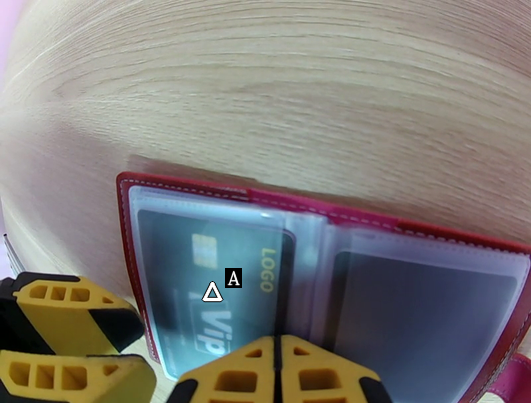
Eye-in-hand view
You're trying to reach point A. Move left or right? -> left
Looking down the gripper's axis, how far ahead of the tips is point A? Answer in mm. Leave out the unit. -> 11
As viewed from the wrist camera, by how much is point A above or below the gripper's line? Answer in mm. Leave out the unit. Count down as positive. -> -17
